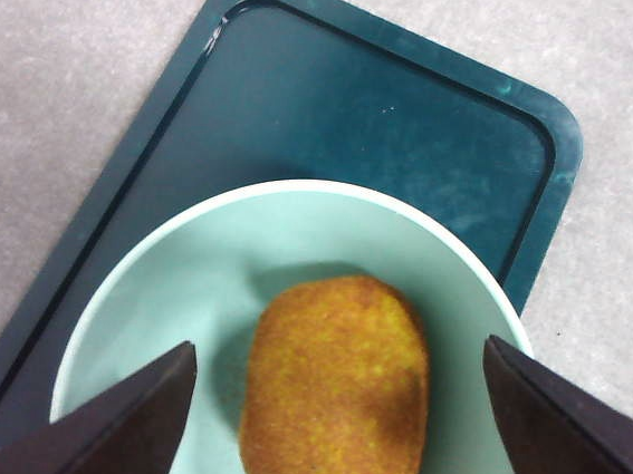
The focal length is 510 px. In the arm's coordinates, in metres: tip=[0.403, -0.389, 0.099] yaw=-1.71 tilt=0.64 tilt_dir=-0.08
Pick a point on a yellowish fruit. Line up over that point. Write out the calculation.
Yellowish fruit: at (336, 388)
Where the gripper would land: (349, 356)
Error right in the image ≈ -0.004 m
Error up in the image ≈ -0.009 m
Image right, in the arm's axes = (cos(yaw), sin(yaw)) = (cos(-1.71), sin(-1.71)) = (-0.139, -0.990)
Image up, in the arm's axes = (-sin(yaw), cos(yaw)) = (0.990, -0.139)
Move = error right × image right + error up × image up = -0.004 × (-0.139, -0.990) + (-0.009) × (0.990, -0.139) = (-0.008, 0.005) m
Target = tip + move = (0.403, -0.389) + (-0.008, 0.005) = (0.395, -0.384) m
Length of the move = √((-0.008)² + 0.005²) = 0.009 m
Lined up before moving (within 0.02 m)? 0.009 < 0.02, so yes
